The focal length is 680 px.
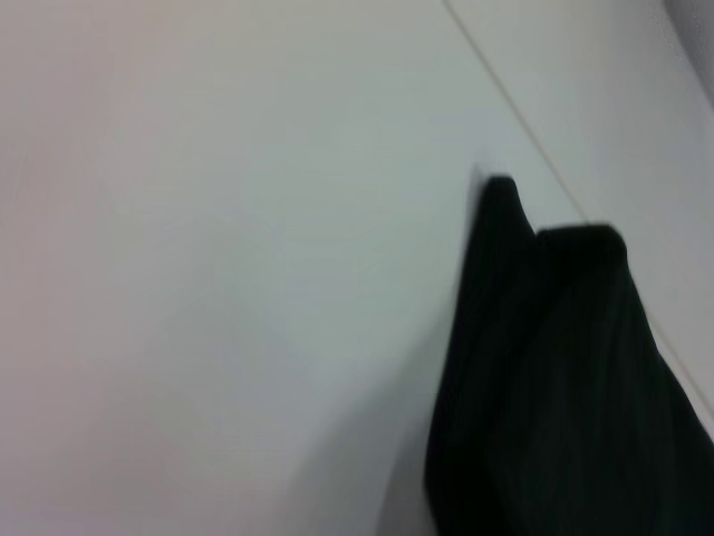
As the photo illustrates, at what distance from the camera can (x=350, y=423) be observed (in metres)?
0.205

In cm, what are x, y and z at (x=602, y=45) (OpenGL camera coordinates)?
(20.4, 18.2, -55.2)

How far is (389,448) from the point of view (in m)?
0.216

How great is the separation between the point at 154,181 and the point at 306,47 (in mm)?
91

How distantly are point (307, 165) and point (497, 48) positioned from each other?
0.661 feet

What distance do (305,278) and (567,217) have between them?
237mm

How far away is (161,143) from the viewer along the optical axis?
0.175 metres

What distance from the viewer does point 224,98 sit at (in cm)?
19.8

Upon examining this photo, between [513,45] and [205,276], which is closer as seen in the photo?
[205,276]

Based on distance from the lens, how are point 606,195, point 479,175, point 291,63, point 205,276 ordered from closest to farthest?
1. point 205,276
2. point 291,63
3. point 479,175
4. point 606,195

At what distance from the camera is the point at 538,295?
0.329 metres

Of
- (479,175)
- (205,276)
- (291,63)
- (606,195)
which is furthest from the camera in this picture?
(606,195)

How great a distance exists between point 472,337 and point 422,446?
0.200 feet

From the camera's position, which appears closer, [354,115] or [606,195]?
[354,115]

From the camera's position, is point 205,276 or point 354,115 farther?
point 354,115

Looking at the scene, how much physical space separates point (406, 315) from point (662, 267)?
13.50 inches

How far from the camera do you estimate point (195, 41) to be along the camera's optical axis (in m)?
0.196

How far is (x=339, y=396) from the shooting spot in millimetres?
204

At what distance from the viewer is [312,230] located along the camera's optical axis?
0.212 m

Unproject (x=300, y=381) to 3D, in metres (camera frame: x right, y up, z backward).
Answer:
(-0.014, -0.031, -0.193)

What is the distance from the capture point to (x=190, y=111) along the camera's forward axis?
18.6cm

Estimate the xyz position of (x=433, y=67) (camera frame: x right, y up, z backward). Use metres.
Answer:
(0.038, 0.093, -0.310)

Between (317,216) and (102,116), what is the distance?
7.4 cm
